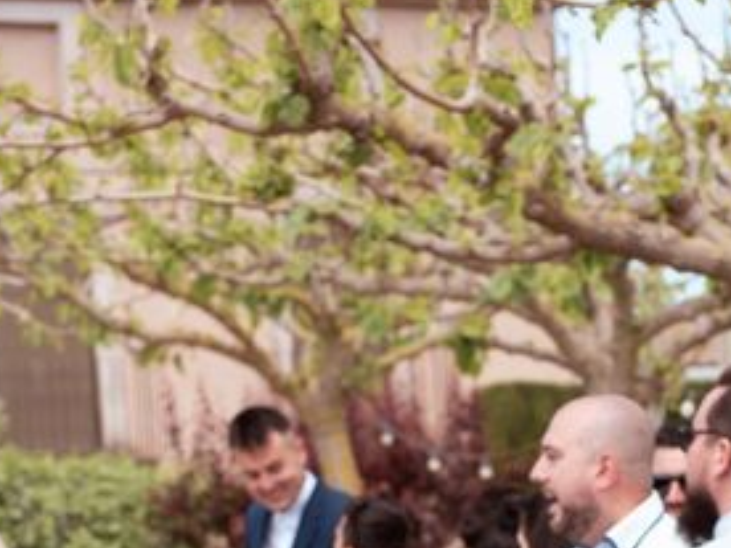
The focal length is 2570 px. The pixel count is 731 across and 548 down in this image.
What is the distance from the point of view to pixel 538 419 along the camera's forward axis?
25824 millimetres

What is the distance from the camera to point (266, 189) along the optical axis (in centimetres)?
1020

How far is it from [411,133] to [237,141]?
3810mm

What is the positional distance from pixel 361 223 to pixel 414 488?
9.57 m

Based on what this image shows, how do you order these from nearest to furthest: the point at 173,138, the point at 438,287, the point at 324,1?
the point at 324,1 < the point at 173,138 < the point at 438,287

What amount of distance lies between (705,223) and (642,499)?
3.84m

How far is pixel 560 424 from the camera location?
5944mm

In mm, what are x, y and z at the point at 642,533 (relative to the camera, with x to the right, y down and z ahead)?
(631, 592, 5858)

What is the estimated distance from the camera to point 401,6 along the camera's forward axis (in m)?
29.0

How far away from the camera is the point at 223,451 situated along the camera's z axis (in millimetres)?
19385

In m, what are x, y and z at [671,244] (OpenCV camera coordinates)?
(1.13, -0.11, 9.47)

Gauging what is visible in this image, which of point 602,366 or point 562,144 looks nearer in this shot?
point 562,144

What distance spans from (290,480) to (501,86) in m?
1.63

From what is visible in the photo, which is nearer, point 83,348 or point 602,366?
point 602,366

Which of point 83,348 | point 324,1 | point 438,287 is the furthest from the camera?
point 83,348

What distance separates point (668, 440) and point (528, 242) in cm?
394

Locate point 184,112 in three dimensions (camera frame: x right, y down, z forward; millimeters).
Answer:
(-631, -564, 8990)

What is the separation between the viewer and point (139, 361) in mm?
18730

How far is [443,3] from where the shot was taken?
11029 mm

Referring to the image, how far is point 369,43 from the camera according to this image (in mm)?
8579

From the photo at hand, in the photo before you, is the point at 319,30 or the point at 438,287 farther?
the point at 438,287

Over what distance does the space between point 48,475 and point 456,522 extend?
4.32 m

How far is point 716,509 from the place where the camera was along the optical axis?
19.2 ft
